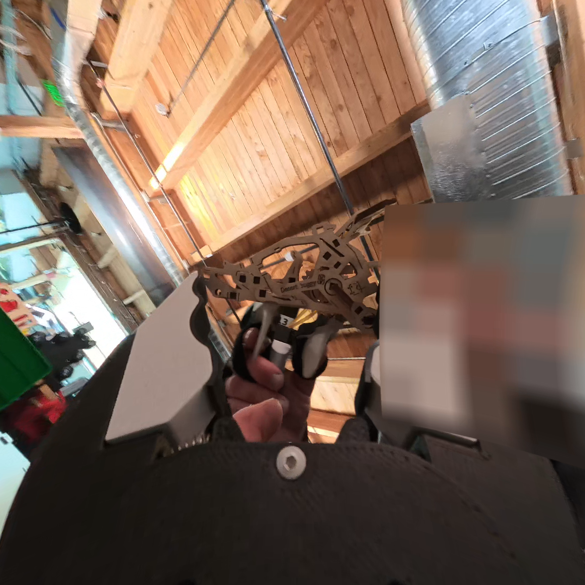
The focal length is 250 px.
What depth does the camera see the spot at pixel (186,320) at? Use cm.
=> 9.2 centimetres, roughly.
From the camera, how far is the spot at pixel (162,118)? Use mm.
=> About 3571 millimetres.
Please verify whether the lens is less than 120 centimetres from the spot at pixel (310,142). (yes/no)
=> No
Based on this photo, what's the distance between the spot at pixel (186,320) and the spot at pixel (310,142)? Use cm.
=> Roughly 300.5 centimetres in a straight line.
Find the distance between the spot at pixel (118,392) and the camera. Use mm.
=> That's 67 millimetres.
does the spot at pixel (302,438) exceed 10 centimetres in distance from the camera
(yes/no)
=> Yes
